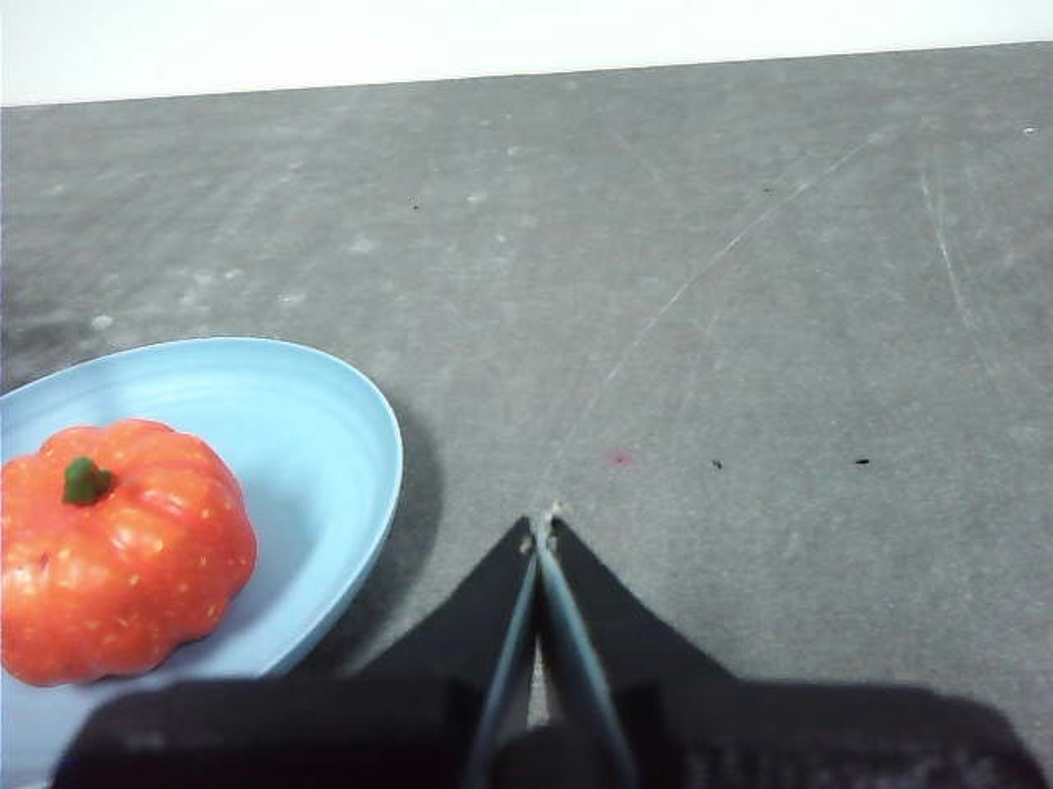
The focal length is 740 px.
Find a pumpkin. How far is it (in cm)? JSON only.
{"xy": [117, 548], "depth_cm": 20.0}
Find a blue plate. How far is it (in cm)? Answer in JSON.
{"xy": [339, 428], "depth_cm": 30.2}
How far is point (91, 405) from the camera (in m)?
0.32
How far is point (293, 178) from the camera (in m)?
0.54
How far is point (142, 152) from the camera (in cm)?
60.9
